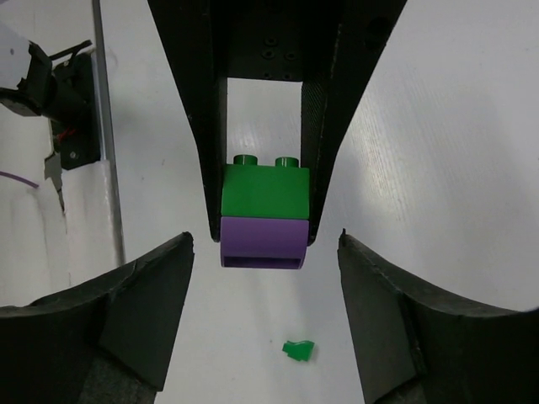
Query: If objects were handed over in order from the top of the image to the bottom, which of the purple lego @ (253, 241) or the rounded green lego @ (283, 162) would be handed over first?
Result: the rounded green lego
Query: Turn the image upside down: which of the rounded green lego @ (283, 162) or the purple lego @ (253, 241) would now appear higher?
Result: the purple lego
